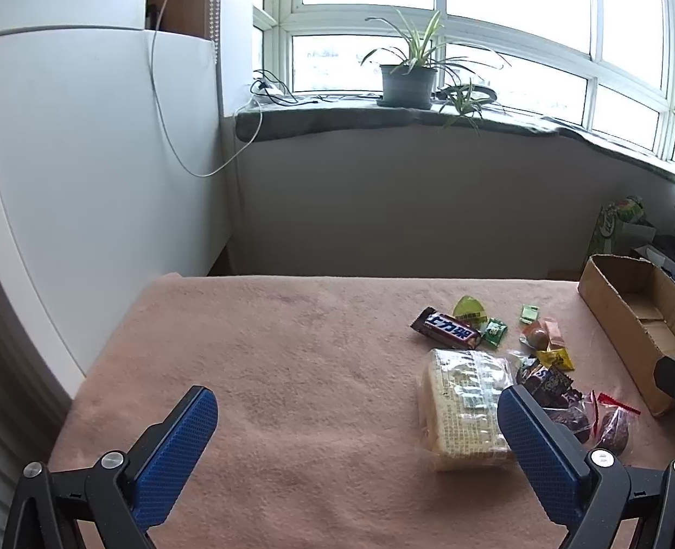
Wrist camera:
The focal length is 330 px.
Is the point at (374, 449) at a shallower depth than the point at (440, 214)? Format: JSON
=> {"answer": true}
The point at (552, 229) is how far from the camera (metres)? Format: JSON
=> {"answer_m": 0.853}
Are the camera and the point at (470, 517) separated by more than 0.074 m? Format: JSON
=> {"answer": true}
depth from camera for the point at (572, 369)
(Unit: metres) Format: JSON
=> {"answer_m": 0.295}
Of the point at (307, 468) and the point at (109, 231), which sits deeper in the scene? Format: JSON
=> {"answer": "point at (109, 231)"}
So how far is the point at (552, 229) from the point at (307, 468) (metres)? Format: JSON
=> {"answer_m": 0.964}
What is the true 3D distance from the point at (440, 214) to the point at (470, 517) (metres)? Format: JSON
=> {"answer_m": 0.763}
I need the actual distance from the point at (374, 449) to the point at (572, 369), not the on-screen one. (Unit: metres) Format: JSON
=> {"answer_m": 0.243}
